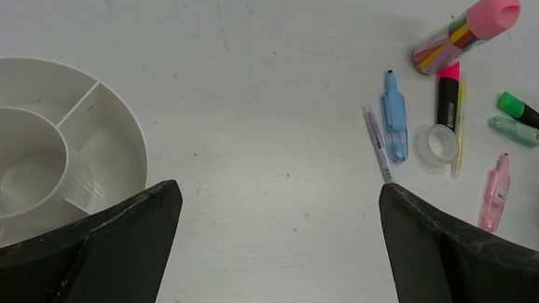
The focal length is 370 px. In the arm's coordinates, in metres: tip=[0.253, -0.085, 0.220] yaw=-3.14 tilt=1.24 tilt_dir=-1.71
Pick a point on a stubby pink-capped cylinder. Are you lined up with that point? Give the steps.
Stubby pink-capped cylinder: pixel (496, 12)
Going straight down, the gripper lands at: (200, 234)
Offset right in the picture ≈ 0.253 m
Offset up in the picture ≈ 0.216 m
Picture right, in the arm's axes = (cos(yaw), sin(yaw)) = (cos(-3.14), sin(-3.14)) = (-1.000, -0.002)
Picture up, in the arm's axes = (-sin(yaw), cos(yaw)) = (0.002, -1.000)
Move = offset right * picture right + offset up * picture up = 0.253 * (-1.000, -0.002) + 0.216 * (0.002, -1.000) = (-0.253, -0.217) m
New position = tip + move = (0.253, -0.085) + (-0.253, -0.217) = (0.000, -0.302) m
Distance to move = sqrt((-0.253)^2 + (-0.217)^2) = 0.333 m
Lined up (within 0.02 m)? 0.333 >= 0.02, so no
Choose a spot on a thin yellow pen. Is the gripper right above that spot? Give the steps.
Thin yellow pen: pixel (457, 163)
Going straight down, the gripper lands at: (200, 234)
Offset right in the picture ≈ 0.309 m
Offset up in the picture ≈ 0.099 m
Picture right, in the arm's axes = (cos(yaw), sin(yaw)) = (cos(-3.14), sin(-3.14)) = (-1.000, -0.002)
Picture up, in the arm's axes = (-sin(yaw), cos(yaw)) = (0.002, -1.000)
Move = offset right * picture right + offset up * picture up = 0.309 * (-1.000, -0.002) + 0.099 * (0.002, -1.000) = (-0.309, -0.100) m
New position = tip + move = (0.253, -0.085) + (-0.309, -0.100) = (-0.056, -0.185) m
Distance to move = sqrt((-0.309)^2 + (-0.100)^2) = 0.325 m
Lined up (within 0.02 m)? 0.325 >= 0.02, so no
